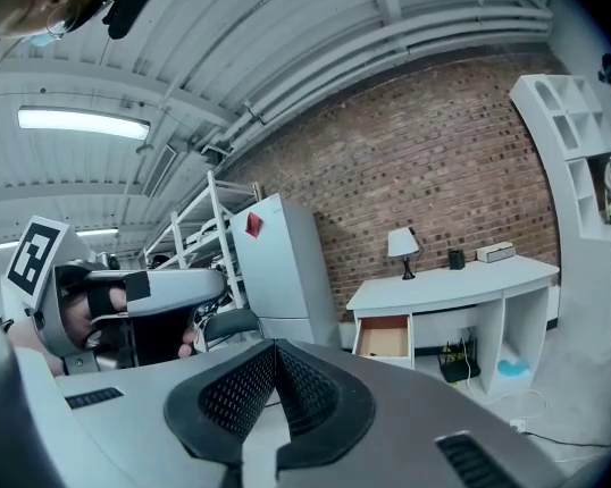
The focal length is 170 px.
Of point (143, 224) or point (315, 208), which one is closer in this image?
point (315, 208)

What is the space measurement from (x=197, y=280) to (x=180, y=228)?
7.587ft

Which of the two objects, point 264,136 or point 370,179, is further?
point 264,136

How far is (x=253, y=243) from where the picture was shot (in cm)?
120.0

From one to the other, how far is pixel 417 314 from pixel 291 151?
75.20 inches

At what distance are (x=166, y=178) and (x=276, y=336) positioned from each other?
8.128 feet

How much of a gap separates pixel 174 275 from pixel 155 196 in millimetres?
3107

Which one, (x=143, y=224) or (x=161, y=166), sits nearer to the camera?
(x=161, y=166)

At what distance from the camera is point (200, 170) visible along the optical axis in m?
1.974

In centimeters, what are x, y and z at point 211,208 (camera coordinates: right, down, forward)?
(-99.9, -40.1, 167.4)

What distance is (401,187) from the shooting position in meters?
1.293

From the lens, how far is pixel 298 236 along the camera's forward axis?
1194 millimetres

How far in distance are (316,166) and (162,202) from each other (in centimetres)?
312.1

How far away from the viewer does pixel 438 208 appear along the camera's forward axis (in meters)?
1.179

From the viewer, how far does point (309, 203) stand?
1.647 metres

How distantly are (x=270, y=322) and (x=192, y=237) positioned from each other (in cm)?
126.0

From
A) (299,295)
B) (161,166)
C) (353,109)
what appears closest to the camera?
(299,295)

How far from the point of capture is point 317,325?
45.23 inches

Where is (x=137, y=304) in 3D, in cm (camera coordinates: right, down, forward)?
(-11.7, 4.2, 8.3)

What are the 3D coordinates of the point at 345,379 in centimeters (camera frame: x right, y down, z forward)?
(1.9, 5.8, 6.2)

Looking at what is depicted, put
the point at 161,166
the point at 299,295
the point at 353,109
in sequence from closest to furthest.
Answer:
the point at 299,295
the point at 353,109
the point at 161,166

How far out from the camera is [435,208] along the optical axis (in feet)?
3.912

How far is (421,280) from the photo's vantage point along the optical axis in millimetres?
1058
